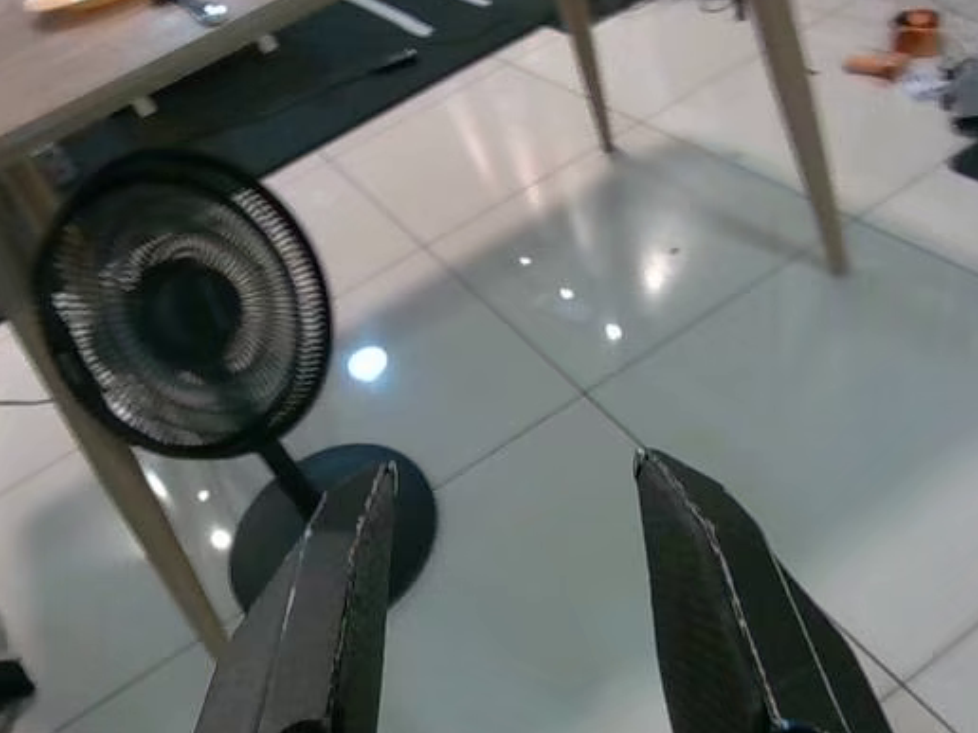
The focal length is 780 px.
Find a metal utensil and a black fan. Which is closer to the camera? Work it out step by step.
Metal utensil: at (192, 0), depth ≈ 64.9 cm
Black fan: at (182, 307), depth ≈ 79.0 cm
Comparison: 64.9 < 79.0
Closer to the camera: metal utensil
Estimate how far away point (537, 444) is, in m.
1.11
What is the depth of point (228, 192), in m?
0.81
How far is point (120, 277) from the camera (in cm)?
76.0
